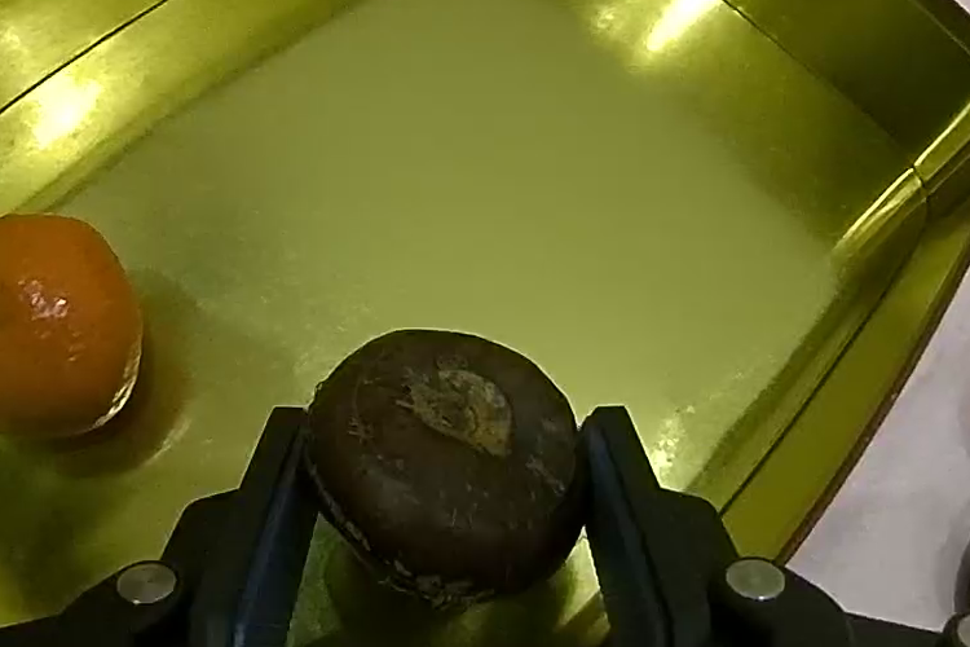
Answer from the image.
Operator: How wide is the dark brown round fruit located at <449, 472>, so I know how far to open the claw?
Robot: about 0.033 meters
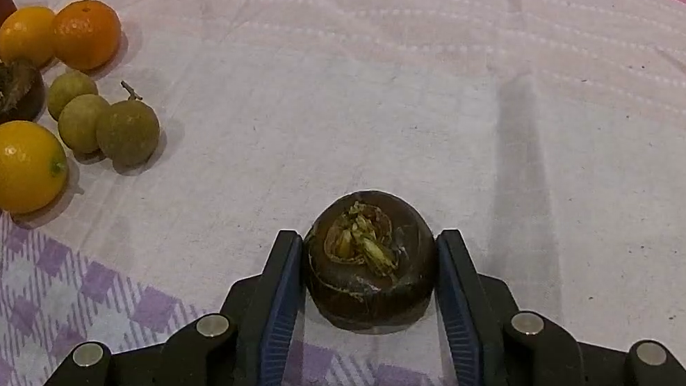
Operator: How wide is the dark brown fruit located at <368, 247>, so I know how far to open the claw?
Robot: about 0.034 meters
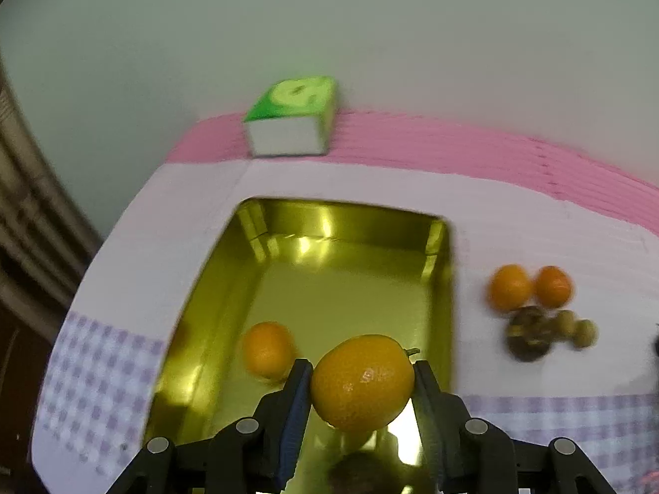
Operator: How wide is the yellow-orange citrus fruit located at <363, 383>, so I know how far to open the claw?
Robot: about 0.036 meters
